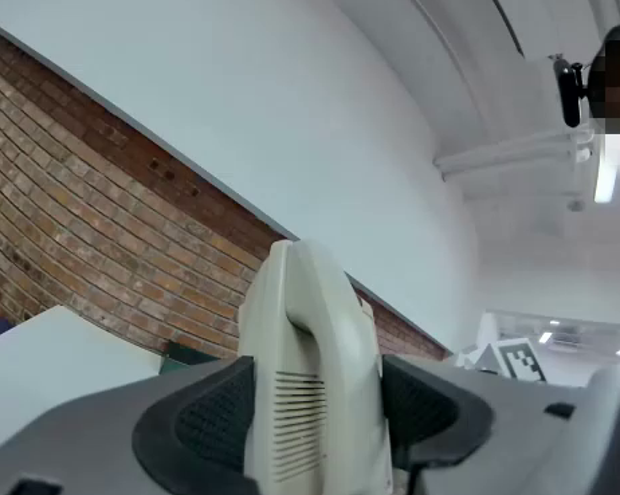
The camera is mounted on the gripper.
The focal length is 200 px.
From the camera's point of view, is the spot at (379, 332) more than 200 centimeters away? No
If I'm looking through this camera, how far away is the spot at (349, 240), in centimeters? 100.2 centimeters
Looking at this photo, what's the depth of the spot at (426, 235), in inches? 57.8 inches
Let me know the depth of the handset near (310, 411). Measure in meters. 0.079 meters
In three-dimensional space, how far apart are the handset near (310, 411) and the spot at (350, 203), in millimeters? 1007 millimeters
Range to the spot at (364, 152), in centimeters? 108.5 centimeters
